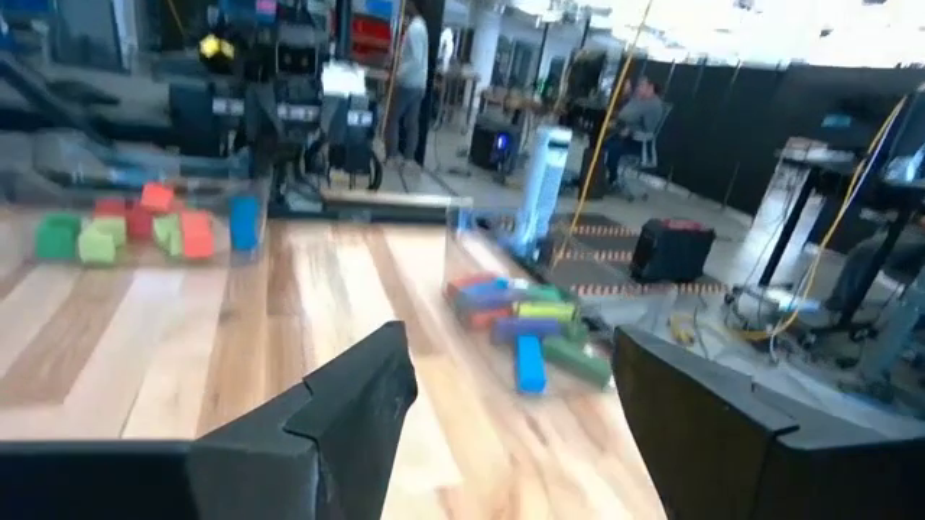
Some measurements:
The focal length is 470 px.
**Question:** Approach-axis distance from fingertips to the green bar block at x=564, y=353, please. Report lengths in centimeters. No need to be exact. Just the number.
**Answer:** 33

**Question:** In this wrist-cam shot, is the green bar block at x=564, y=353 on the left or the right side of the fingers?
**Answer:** right

